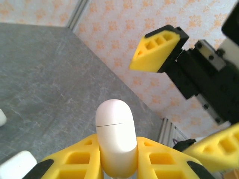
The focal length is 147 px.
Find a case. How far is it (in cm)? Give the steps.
Pixel: (115, 134)
Endpoints: (98, 141), (136, 136)
Apparent size = √((136 - 98)² + (141 - 136)²) = 38 px
True size ≈ 2.0 cm
Distance from the camera = focal length × true size / apparent size = 147 × 2.0 / 38 = 7.7 cm
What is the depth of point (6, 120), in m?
0.314
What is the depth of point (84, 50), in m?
0.730
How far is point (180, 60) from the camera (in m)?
0.195
